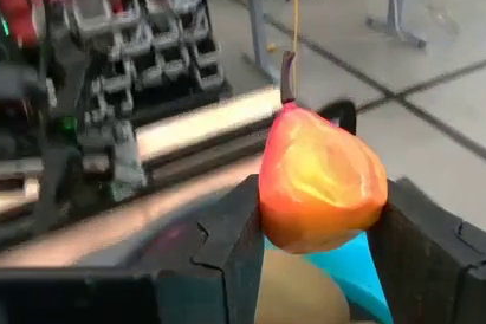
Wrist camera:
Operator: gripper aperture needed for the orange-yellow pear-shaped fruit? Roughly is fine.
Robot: ~0.03 metres
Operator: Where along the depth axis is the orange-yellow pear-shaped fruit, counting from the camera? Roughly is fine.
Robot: ~0.09 metres
